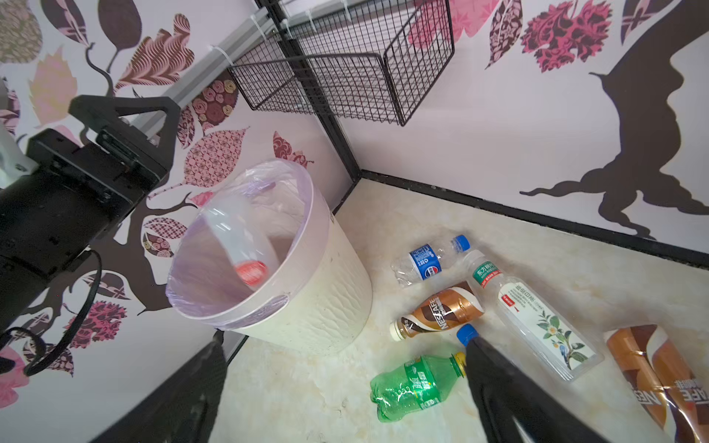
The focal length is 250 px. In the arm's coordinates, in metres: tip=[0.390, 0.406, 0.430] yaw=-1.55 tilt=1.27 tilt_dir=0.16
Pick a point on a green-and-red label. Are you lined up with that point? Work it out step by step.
Green-and-red label: at (422, 382)
Going straight down, the gripper lands at: (456, 437)
Offset right in the image ~ -0.025 m
Offset up in the image ~ 0.056 m
Image right, in the arm's axes = (cos(yaw), sin(yaw)) = (cos(-1.55), sin(-1.55)) = (0.021, -1.000)
Image up, in the arm's axes = (-sin(yaw), cos(yaw)) = (1.000, 0.021)
Move = offset right * image right + offset up * image up = -0.025 * (0.021, -1.000) + 0.056 * (1.000, 0.021) = (0.055, 0.026) m
Target = tip + move = (0.390, 0.406) + (0.055, 0.026) = (0.445, 0.432) m
Length of the move = sqrt(0.055**2 + 0.026**2) = 0.061 m
Lined up (within 0.02 m)? 0.061 >= 0.02, so no
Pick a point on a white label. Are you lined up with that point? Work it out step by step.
White label: at (550, 329)
Going straight down, the gripper lands at: (456, 437)
Offset right in the image ~ 0.162 m
Offset up in the image ~ 0.096 m
Image right, in the arm's axes = (cos(yaw), sin(yaw)) = (cos(-1.55), sin(-1.55)) = (0.021, -1.000)
Image up, in the arm's axes = (-sin(yaw), cos(yaw)) = (1.000, 0.021)
Move = offset right * image right + offset up * image up = 0.162 * (0.021, -1.000) + 0.096 * (1.000, 0.021) = (0.099, -0.160) m
Target = tip + move = (0.390, 0.406) + (0.099, -0.160) = (0.489, 0.246) m
Length of the move = sqrt(0.099**2 + (-0.160)**2) = 0.188 m
Lined up (within 0.02 m)? 0.188 >= 0.02, so no
